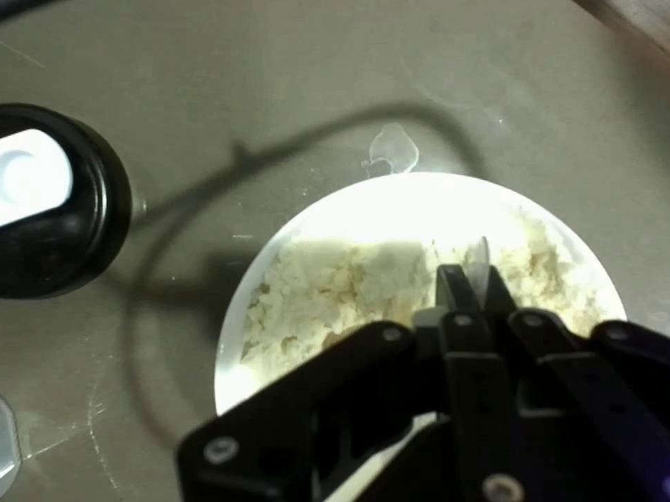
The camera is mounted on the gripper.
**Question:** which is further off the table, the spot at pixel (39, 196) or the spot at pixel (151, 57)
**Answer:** The spot at pixel (39, 196)

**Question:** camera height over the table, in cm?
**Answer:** About 26.8 cm

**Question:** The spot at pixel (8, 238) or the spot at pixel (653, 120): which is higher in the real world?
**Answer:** The spot at pixel (8, 238)

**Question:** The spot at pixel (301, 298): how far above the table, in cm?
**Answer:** About 7.3 cm

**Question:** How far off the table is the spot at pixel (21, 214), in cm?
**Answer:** About 4.7 cm

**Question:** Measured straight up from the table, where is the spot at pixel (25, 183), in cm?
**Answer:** About 4.7 cm

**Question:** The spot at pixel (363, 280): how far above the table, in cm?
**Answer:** About 7.5 cm

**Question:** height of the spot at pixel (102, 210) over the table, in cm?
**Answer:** About 1.9 cm

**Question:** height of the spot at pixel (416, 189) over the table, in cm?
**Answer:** About 7.8 cm

